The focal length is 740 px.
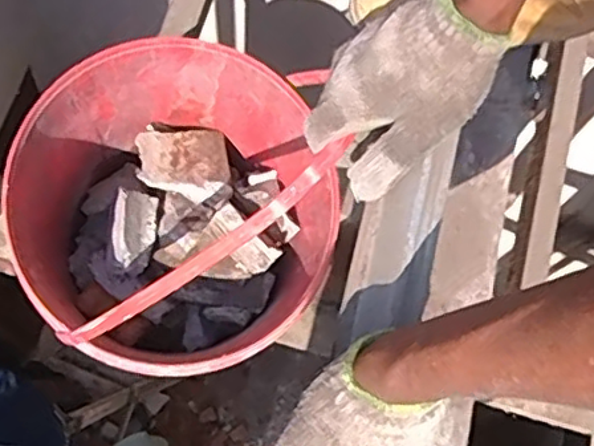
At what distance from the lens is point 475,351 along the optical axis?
13.54 inches

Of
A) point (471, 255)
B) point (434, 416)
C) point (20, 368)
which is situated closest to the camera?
point (434, 416)

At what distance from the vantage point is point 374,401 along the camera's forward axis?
0.413m

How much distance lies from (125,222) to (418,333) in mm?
459

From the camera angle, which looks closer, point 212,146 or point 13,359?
point 212,146

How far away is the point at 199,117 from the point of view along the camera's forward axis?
2.865ft

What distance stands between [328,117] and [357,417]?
215 mm

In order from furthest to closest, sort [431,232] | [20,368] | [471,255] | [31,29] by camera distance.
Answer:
[20,368] > [31,29] > [471,255] > [431,232]

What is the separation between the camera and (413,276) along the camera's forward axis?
48.9 cm

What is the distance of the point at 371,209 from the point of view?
526 mm

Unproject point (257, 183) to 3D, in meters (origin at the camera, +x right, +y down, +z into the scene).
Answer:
(-0.045, -0.045, 0.855)

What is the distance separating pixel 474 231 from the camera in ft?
2.354

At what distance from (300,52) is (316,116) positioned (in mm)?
1361

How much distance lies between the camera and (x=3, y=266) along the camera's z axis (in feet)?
3.327

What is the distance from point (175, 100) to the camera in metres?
0.830

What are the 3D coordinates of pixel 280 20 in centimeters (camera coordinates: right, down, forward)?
(-4.2, -49.2, 182.5)

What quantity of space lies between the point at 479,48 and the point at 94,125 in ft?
1.539

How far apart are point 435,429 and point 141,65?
0.469 meters

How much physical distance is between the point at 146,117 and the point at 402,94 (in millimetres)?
452

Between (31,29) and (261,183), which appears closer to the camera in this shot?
(261,183)

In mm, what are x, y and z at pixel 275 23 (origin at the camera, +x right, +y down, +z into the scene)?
(-55, -486, 1824)

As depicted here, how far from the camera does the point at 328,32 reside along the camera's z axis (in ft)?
6.091
